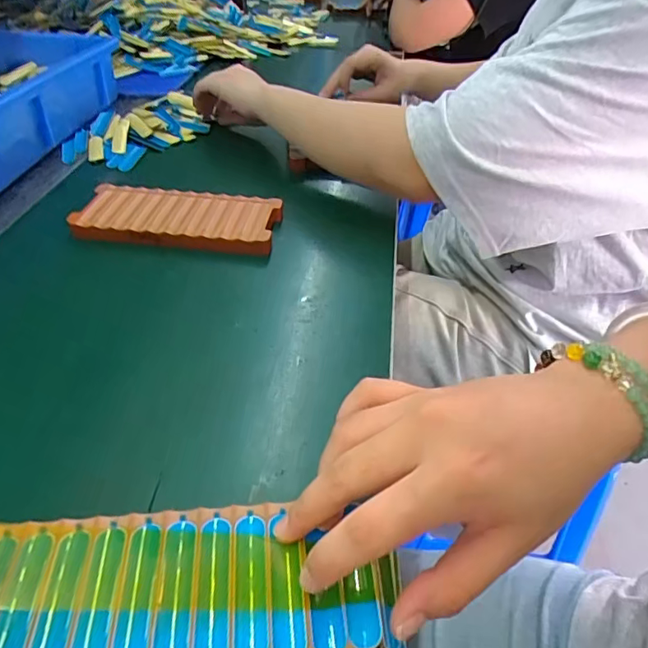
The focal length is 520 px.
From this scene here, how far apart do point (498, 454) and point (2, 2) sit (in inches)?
63.26

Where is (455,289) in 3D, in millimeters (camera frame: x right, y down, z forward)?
(162, -42, 643)

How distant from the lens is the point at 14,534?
23.9cm

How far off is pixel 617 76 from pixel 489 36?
0.788 meters

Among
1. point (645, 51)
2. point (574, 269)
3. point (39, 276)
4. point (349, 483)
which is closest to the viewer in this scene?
point (349, 483)

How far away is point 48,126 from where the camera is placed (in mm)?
573

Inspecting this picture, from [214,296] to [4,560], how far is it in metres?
0.217

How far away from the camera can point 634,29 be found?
368mm

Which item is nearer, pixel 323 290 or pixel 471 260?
pixel 323 290

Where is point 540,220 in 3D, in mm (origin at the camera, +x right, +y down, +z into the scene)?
(194, -92, 464)

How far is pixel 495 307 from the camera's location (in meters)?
0.598

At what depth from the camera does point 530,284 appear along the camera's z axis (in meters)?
0.575

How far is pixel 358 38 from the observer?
1.381 m

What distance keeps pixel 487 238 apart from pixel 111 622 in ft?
1.340

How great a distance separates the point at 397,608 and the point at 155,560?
10.8 cm

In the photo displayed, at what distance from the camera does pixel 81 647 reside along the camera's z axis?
20.4 centimetres

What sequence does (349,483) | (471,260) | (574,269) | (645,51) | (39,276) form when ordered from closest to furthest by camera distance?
(349,483)
(645,51)
(39,276)
(574,269)
(471,260)

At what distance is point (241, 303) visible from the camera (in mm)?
392

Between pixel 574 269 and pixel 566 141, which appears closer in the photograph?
pixel 566 141

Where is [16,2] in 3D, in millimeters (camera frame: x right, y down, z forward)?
(-761, -796, 1283)

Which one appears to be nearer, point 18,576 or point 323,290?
point 18,576

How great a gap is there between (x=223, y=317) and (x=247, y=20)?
901 mm

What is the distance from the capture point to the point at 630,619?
14.81 inches
